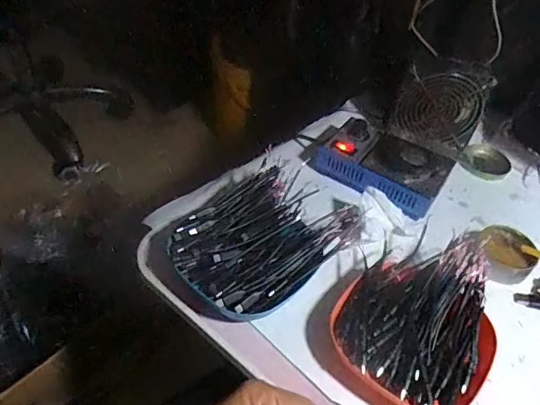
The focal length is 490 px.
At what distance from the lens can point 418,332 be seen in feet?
1.429

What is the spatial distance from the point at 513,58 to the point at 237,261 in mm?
524

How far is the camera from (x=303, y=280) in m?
0.471

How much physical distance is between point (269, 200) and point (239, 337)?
0.147m

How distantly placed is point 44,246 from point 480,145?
672mm

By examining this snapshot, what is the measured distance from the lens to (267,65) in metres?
1.111

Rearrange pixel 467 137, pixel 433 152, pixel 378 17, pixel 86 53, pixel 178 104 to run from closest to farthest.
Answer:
pixel 433 152 → pixel 467 137 → pixel 378 17 → pixel 86 53 → pixel 178 104

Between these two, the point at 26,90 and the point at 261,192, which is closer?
the point at 261,192

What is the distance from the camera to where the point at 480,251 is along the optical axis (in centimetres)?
48.6

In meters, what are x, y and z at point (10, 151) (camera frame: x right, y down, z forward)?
(-0.674, -0.132, 1.271)

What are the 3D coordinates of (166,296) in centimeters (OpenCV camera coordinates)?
(-10.2, 9.3, 48.5)

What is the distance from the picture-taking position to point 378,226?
0.541 meters

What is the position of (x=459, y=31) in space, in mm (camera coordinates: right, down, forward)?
(289, -260, 745)

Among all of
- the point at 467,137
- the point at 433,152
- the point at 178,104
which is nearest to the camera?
the point at 433,152

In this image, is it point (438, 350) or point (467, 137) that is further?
point (467, 137)

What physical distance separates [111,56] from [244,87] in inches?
11.56

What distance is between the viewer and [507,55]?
28.26 inches

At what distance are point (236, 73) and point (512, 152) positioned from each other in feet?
2.052

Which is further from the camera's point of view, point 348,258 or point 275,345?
point 348,258

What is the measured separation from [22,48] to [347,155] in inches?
31.76

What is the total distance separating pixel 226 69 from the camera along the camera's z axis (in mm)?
1088

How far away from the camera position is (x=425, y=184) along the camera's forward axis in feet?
1.895

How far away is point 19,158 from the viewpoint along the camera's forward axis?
1281mm
